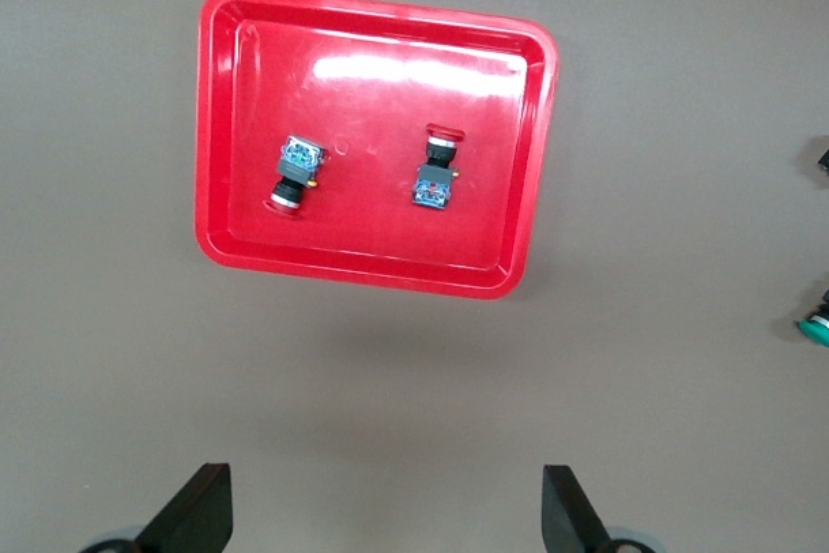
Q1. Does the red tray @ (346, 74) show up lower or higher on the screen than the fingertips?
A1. In the picture, the red tray @ (346, 74) appears higher than the fingertips.

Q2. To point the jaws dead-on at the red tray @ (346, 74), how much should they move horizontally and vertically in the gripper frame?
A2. You'd move 6.5 centimetres to the left and 22.9 centimetres up.

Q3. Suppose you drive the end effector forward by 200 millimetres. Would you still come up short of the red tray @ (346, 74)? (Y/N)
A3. Y

